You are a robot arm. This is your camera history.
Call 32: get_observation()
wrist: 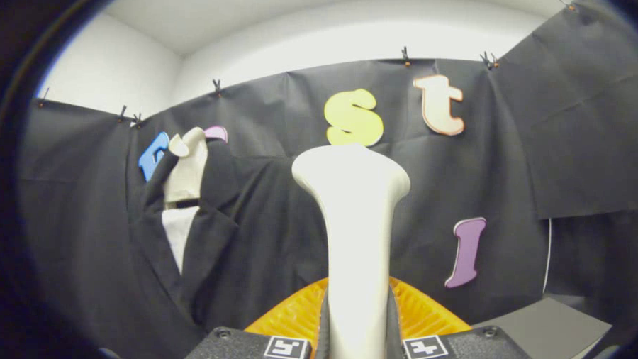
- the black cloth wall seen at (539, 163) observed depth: 485 mm.
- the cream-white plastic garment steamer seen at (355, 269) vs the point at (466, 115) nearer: The cream-white plastic garment steamer seen at (355, 269).
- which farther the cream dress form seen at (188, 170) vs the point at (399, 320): The cream dress form seen at (188, 170).
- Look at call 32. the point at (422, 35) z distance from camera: 724 mm.
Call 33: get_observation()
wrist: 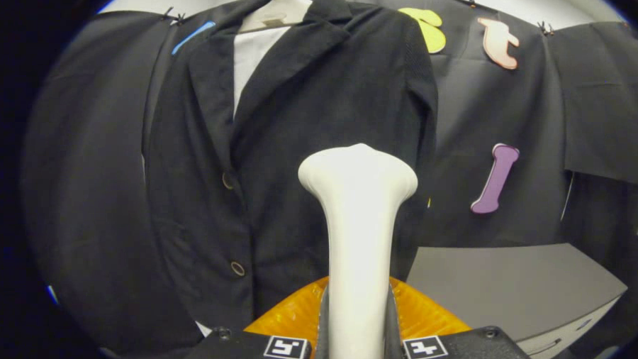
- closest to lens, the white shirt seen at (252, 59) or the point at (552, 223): The white shirt seen at (252, 59).
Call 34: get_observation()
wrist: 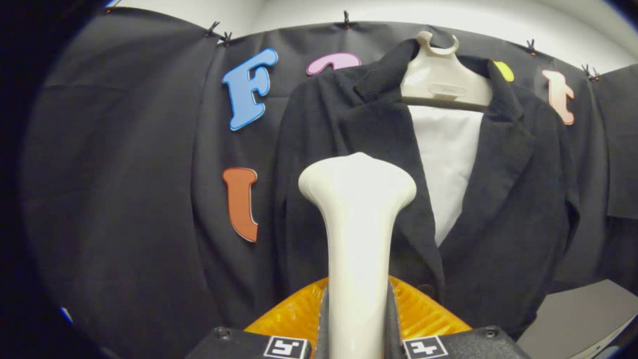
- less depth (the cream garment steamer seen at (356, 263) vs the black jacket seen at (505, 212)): The cream garment steamer.
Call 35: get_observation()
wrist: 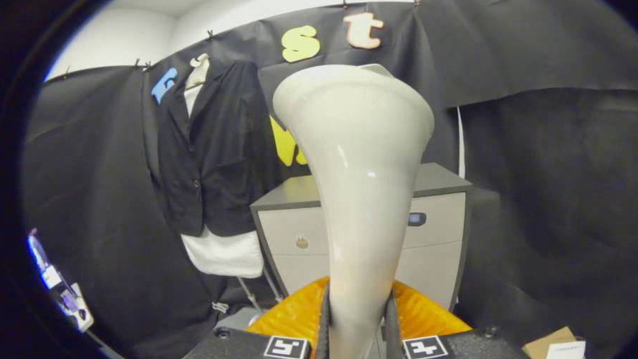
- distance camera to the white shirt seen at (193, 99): 659 mm.
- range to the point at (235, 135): 647 mm.
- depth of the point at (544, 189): 428 mm.
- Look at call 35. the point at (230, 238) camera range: 674 mm.
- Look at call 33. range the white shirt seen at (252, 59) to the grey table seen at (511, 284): 516 mm.
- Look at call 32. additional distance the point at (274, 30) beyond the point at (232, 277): 800 mm.
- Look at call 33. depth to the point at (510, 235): 610 mm.
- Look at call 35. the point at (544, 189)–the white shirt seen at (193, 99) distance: 1187 mm.
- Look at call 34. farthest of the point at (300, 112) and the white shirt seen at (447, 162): The point at (300, 112).
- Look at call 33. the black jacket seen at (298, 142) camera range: 221 mm.
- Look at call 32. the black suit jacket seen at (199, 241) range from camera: 262 mm.
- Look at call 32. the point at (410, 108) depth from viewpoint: 685 mm.
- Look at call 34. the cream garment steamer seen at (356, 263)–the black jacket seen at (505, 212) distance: 172 mm.
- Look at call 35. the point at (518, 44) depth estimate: 313 mm.
